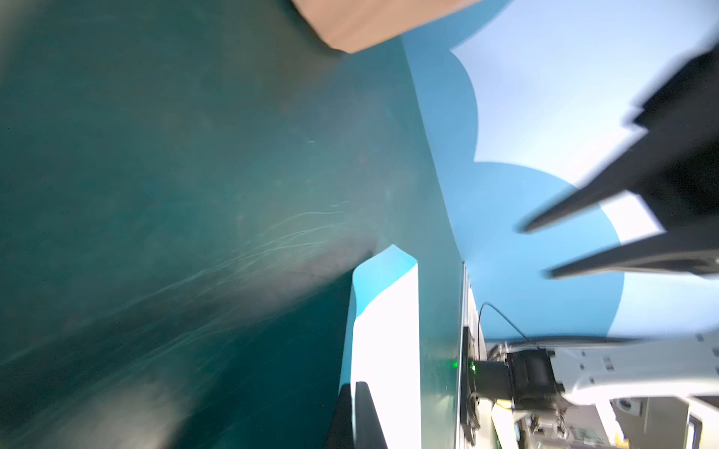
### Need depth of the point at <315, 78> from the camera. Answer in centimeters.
roughly 17.2 centimeters

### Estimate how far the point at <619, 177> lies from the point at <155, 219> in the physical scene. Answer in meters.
roughly 0.237 meters

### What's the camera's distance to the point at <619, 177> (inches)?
roughly 5.9 inches

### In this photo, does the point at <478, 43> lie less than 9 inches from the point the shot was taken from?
no

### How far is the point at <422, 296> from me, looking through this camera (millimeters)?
roughly 306 millimeters

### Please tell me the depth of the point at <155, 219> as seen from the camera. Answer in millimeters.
roughly 82 millimeters

